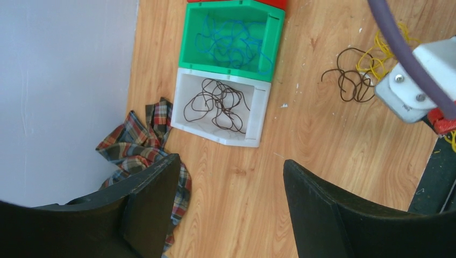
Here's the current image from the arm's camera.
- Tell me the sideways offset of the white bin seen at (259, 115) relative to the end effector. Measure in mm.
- right by 46 mm
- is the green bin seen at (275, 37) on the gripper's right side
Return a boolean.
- true
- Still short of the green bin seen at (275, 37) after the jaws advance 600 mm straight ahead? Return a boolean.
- false
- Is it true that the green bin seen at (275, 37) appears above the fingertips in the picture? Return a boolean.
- true
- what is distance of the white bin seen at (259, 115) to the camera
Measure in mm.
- ~420 mm
